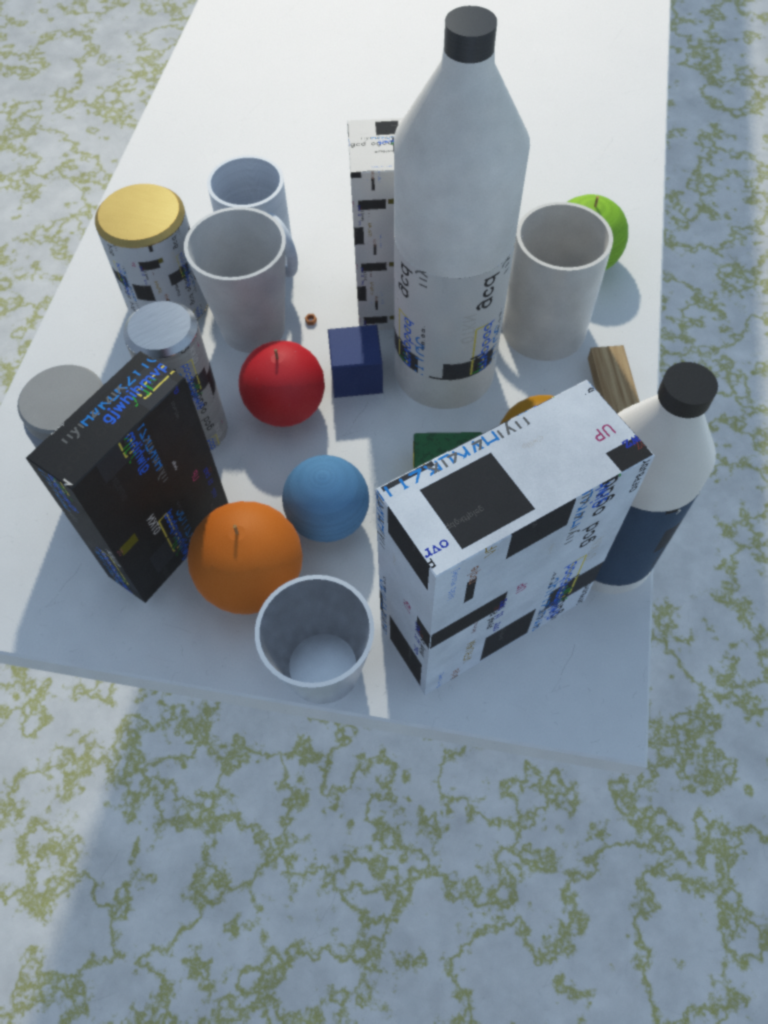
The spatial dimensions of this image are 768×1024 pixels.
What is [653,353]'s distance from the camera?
761mm

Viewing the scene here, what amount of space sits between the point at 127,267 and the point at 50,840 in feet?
2.84

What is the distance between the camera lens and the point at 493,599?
0.52m

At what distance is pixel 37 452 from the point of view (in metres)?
0.51

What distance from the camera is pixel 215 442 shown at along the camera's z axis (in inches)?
27.83

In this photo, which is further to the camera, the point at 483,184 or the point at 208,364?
the point at 208,364

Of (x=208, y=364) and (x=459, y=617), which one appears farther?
(x=208, y=364)

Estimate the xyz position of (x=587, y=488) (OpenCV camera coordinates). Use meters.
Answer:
(0.109, -0.013, 0.460)

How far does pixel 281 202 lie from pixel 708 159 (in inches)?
57.71

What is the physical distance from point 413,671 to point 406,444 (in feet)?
0.66

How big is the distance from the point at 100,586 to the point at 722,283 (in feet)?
4.78

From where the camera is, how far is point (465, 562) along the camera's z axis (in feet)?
1.45

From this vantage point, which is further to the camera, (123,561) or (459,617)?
(123,561)

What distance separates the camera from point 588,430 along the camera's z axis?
1.569 feet

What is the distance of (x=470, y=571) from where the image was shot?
17.99 inches

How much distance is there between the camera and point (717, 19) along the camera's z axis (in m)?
2.12

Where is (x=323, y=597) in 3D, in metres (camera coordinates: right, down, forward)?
(-0.042, 0.059, 0.592)

